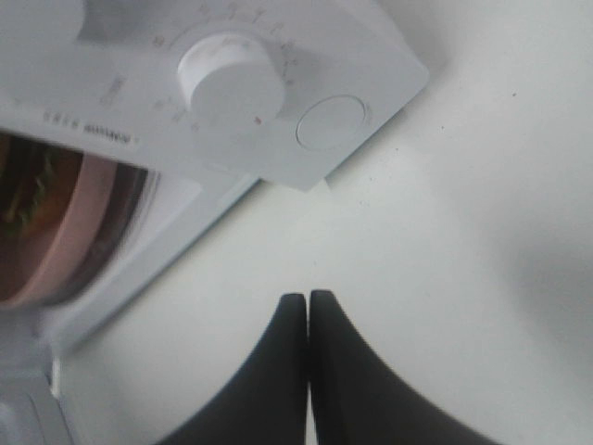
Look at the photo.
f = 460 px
<question>How much more forward travel do the fingers need to be level with the round button?
(A) 25.0 cm
(B) 12.2 cm
(C) 8.5 cm
(D) 17.5 cm</question>
<answer>B</answer>
<question>Give the up/down error between the gripper's forward axis and the round button, measured in the wrist camera view.
(A) 2.9 cm down
(B) 2.9 cm up</question>
<answer>B</answer>
<question>left or right for the round button
(A) right
(B) left</question>
<answer>A</answer>
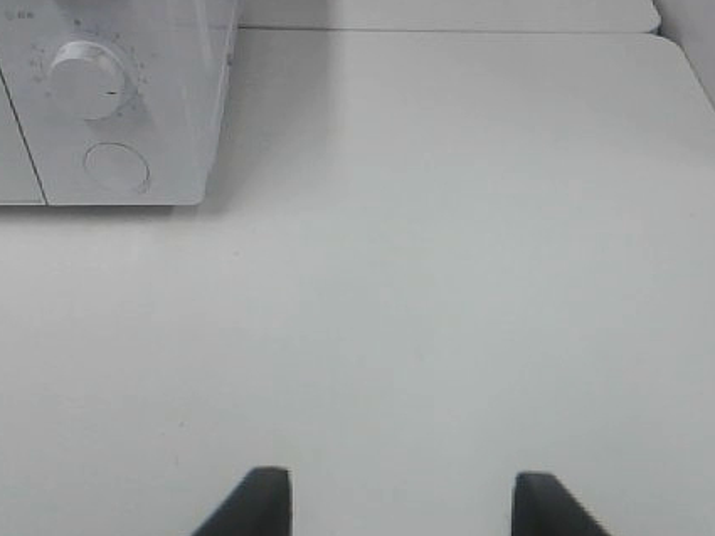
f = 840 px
<question>How much more forward travel do the fingers need to be level with the microwave at (39, 74)?
(A) 36.1 cm
(B) 21.2 cm</question>
<answer>A</answer>
<question>Give the up/down error between the gripper's forward axis and the microwave at (39, 74), measured in the wrist camera view.
(A) 3.0 cm up
(B) 3.0 cm down</question>
<answer>A</answer>
<question>left or right for the microwave at (39, 74)
(A) right
(B) left</question>
<answer>B</answer>
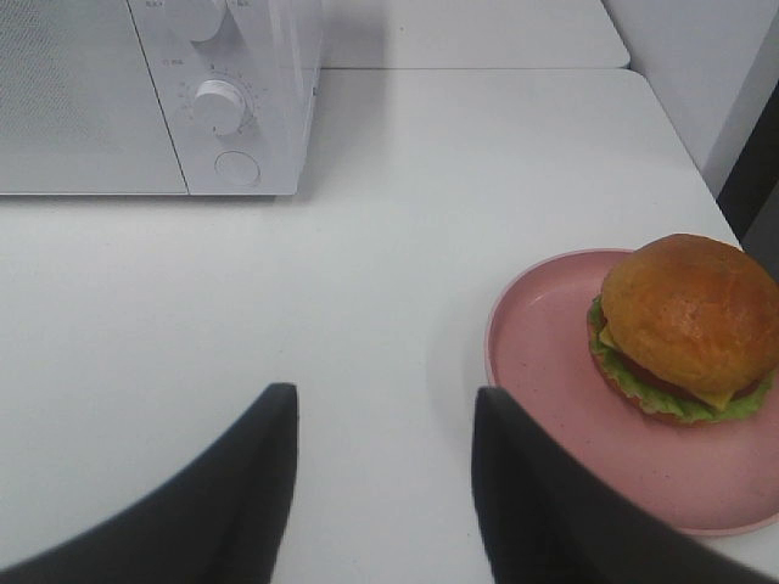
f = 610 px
<question>How much more forward travel do the fingers need to be level with the round pink plate at (548, 366)?
(A) 15.1 cm
(B) 43.1 cm
(C) 25.6 cm</question>
<answer>C</answer>
<question>left or right for the round pink plate at (548, 366)
(A) left
(B) right</question>
<answer>B</answer>
